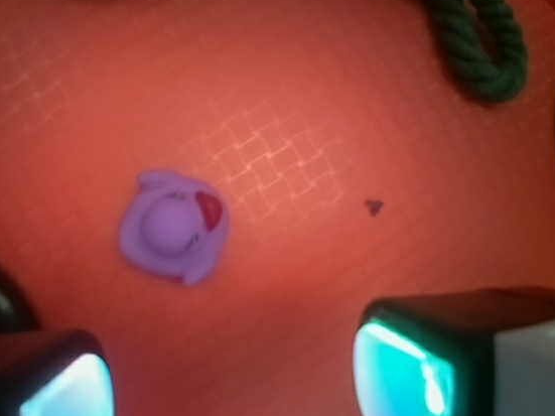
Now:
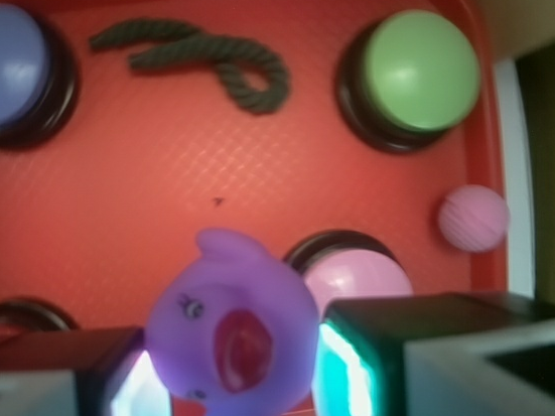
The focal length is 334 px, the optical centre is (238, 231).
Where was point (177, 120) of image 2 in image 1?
[357, 47]
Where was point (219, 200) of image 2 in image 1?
[377, 206]
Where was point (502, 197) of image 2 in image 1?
out of view
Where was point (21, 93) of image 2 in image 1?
out of view
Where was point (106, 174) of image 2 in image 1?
[204, 85]
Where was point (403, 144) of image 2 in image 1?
out of view
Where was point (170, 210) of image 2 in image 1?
[292, 190]
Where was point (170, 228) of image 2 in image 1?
[281, 221]
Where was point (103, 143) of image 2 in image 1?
[219, 31]
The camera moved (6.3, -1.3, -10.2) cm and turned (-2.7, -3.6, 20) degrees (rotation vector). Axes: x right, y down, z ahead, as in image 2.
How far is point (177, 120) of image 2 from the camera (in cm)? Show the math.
Same point in image 1: (357, 47)
Lens distortion: too large to triangulate
Estimated depth ≈ 21.4 cm
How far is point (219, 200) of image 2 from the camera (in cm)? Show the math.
Same point in image 1: (377, 206)
Lens distortion: small
Without the rotation = (377, 206) rotated by (2.7, 3.6, -20) degrees = (383, 138)
Shift in x = 383 - 219 = 164 px
Pixels from centre = 383 - 238 = 145 px
Depth = (focal length * move right - pixels from centre * move ahead) / shift = (334 * 6.3 - 145 * (-10.2)) / 164 = (2104.2 - (-1479)) / 164 = 3583.2 / 164 = 21.8 cm
